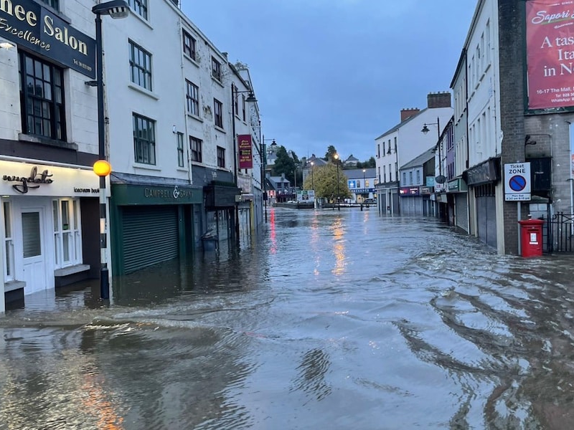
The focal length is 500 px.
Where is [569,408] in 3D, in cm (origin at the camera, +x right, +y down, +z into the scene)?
(271, 186, 486)

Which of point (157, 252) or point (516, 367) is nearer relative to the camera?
point (516, 367)

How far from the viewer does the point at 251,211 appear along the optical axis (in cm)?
3628

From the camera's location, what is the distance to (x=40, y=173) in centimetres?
1075

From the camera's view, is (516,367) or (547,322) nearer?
(516,367)

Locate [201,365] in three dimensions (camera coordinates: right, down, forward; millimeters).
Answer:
(-1074, 1907, 6333)

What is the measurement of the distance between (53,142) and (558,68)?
14.6m

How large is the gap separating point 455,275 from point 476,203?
506 inches

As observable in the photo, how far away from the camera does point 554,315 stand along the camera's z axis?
8.45 meters

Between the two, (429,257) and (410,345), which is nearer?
(410,345)

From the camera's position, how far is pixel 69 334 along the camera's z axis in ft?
26.0

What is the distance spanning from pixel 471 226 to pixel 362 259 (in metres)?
11.7

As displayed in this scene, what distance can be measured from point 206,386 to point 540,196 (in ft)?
45.2

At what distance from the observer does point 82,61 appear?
12203mm

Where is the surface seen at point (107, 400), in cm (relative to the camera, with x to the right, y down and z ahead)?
(-188, 194, 524)

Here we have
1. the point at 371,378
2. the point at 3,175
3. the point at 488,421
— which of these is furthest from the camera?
the point at 3,175

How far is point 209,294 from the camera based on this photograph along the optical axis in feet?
37.6

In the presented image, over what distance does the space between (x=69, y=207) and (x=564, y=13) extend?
15510mm

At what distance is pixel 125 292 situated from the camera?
39.1ft

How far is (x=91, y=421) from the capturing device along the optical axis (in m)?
4.72

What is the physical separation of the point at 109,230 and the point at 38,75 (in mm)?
4655

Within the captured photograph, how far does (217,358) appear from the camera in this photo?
6651mm

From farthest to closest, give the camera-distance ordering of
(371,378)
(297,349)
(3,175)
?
(3,175) → (297,349) → (371,378)
